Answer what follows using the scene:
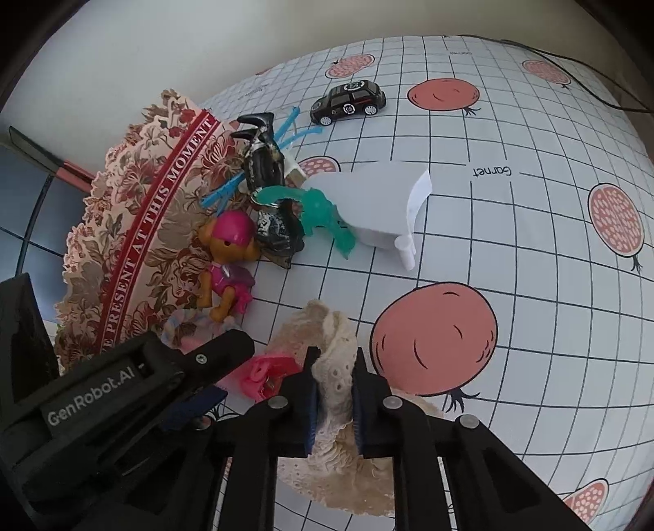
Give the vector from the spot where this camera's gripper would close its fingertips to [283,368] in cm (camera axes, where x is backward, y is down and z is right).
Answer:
(1.2, 0.3, -2.4)

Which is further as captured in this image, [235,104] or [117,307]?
[235,104]

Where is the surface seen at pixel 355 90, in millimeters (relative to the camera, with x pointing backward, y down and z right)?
(-167, -169, 21)

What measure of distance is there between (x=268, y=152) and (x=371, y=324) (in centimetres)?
12.0

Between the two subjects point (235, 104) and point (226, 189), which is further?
point (235, 104)

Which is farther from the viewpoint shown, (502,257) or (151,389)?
(502,257)

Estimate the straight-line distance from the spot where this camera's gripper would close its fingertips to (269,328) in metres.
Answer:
0.06

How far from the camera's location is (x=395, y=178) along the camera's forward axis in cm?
13.5

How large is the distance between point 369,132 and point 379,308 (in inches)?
5.82

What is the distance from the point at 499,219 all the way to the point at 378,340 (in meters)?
0.11

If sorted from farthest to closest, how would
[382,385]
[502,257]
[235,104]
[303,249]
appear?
[235,104] → [303,249] → [502,257] → [382,385]

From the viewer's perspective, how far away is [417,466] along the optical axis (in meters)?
0.05

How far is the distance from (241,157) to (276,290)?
115mm

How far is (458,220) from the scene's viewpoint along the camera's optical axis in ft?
0.45

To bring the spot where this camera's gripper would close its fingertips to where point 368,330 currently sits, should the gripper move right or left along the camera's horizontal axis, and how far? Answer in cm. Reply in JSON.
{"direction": "right", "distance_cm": 2.0}

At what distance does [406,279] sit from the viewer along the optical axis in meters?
0.14

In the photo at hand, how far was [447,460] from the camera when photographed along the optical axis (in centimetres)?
5.6

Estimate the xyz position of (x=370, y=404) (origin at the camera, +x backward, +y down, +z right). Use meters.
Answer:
(-0.074, 0.038, 0.013)

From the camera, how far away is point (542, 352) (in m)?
0.10

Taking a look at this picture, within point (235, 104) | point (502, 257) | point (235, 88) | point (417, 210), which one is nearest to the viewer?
point (502, 257)

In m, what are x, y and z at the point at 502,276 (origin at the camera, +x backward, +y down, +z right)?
(-0.118, -0.006, 0.097)

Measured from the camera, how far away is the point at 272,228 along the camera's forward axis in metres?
0.15

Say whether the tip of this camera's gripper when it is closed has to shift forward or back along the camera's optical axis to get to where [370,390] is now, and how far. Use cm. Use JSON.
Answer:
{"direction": "back", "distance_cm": 4.8}

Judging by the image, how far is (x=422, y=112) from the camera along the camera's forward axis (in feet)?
0.55

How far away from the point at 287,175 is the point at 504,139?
170 millimetres

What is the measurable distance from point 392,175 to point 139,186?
0.17 meters

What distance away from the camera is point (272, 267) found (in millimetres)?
181
